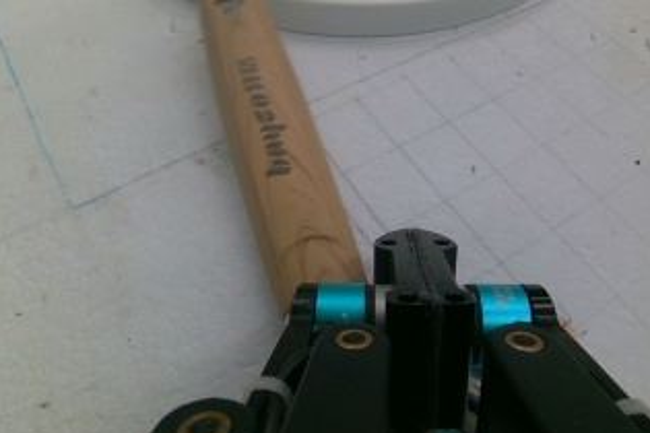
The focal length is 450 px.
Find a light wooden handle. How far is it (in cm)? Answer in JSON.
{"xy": [304, 238], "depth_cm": 9.3}
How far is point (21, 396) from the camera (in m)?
0.097
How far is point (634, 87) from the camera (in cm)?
15.1
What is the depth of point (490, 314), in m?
0.079
